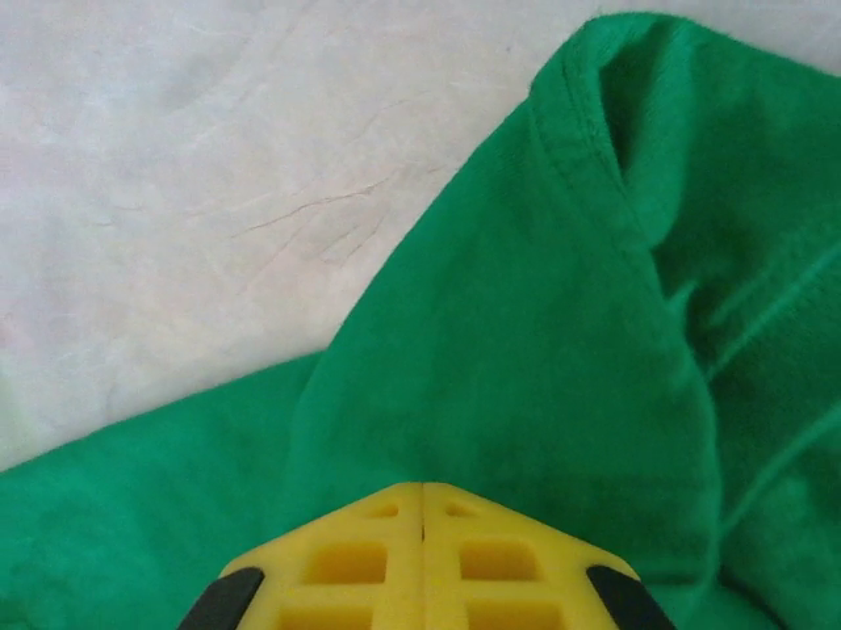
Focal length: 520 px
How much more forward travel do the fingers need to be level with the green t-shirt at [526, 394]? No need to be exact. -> 0.02m
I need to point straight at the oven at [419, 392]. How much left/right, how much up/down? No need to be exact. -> not in frame
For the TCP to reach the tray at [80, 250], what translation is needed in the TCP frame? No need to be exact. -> no tray visible
